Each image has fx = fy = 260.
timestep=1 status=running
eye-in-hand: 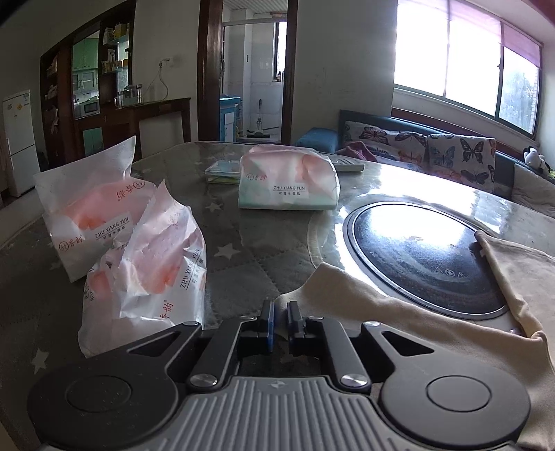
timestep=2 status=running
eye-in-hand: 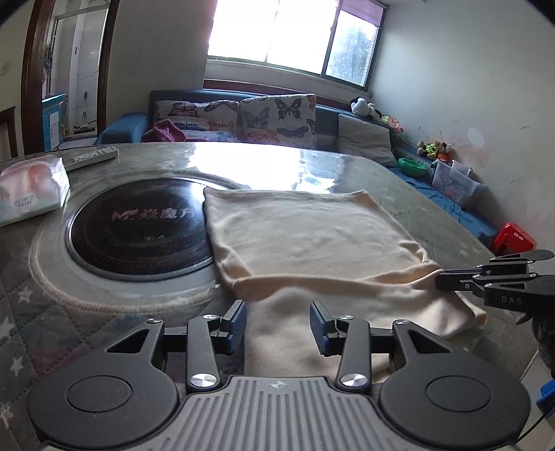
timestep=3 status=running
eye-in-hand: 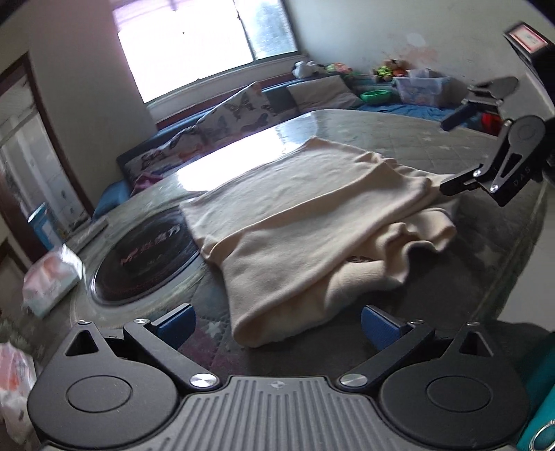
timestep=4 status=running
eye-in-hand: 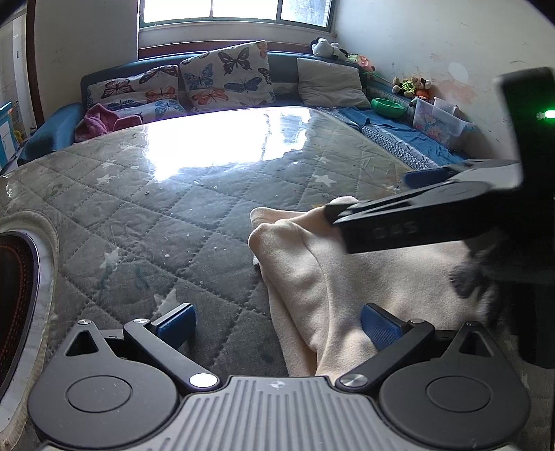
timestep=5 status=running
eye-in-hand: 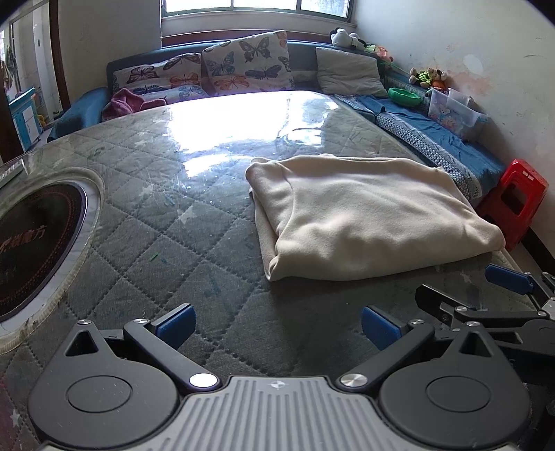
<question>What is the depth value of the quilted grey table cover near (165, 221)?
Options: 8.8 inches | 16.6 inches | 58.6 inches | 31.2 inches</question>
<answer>8.8 inches</answer>
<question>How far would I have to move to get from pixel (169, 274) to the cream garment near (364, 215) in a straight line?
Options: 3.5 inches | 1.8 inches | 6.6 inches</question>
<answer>6.6 inches</answer>
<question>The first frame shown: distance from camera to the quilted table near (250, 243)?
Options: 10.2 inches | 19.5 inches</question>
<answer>10.2 inches</answer>
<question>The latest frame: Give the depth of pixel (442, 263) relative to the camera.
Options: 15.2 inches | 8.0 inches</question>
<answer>8.0 inches</answer>
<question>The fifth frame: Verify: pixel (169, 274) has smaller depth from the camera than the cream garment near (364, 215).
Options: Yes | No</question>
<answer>Yes</answer>
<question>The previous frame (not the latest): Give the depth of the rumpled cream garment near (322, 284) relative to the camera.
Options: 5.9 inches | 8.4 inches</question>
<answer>5.9 inches</answer>
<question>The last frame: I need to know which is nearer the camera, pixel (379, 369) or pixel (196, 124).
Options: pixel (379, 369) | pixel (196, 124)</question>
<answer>pixel (379, 369)</answer>
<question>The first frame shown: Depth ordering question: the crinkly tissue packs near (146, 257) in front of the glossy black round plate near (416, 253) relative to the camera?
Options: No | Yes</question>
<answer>Yes</answer>
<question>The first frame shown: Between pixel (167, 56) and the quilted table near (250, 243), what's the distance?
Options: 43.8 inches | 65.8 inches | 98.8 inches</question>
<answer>98.8 inches</answer>
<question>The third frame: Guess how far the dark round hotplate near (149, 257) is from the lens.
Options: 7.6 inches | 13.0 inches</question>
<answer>13.0 inches</answer>
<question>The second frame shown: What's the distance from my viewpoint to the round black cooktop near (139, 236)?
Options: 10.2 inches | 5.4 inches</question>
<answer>10.2 inches</answer>
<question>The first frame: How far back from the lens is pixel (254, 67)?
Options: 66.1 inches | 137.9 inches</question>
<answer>137.9 inches</answer>
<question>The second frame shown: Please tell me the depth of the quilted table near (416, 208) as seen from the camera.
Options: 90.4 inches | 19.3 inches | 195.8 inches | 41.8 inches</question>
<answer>19.3 inches</answer>
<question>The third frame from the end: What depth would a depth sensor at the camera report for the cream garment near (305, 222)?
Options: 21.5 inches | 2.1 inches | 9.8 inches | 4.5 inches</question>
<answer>9.8 inches</answer>
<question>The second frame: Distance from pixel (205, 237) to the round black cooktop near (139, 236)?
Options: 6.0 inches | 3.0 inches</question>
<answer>3.0 inches</answer>
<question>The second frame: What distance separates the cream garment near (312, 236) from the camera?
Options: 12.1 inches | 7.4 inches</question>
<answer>12.1 inches</answer>
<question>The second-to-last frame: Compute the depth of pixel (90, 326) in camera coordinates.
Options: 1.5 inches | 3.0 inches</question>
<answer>3.0 inches</answer>
